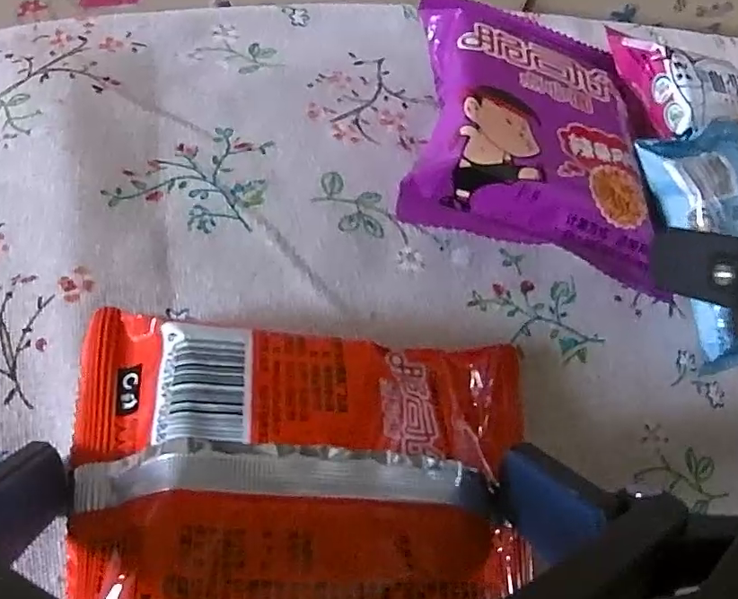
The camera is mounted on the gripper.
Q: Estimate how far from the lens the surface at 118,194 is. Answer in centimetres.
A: 18.7 centimetres.
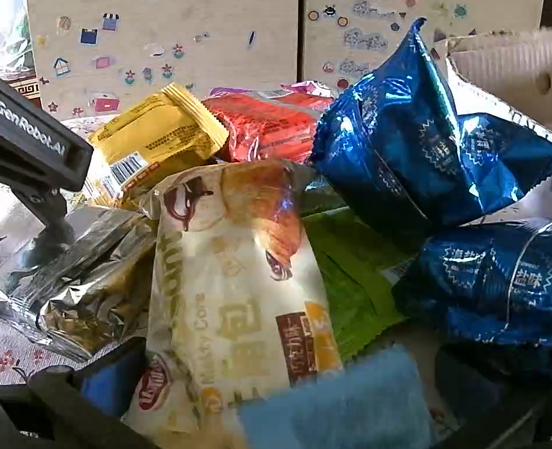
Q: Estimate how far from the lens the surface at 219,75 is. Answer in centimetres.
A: 39.5 centimetres.
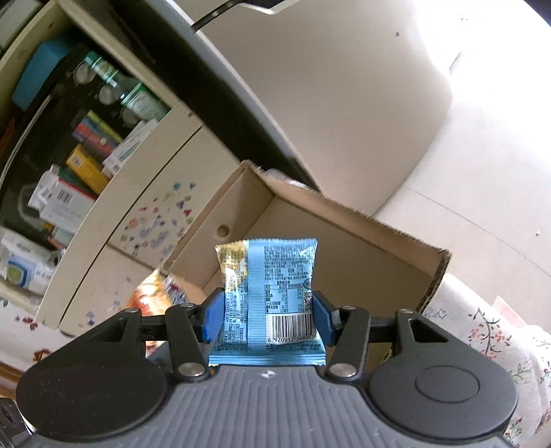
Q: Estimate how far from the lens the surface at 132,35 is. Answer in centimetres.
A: 38.0 centimetres.
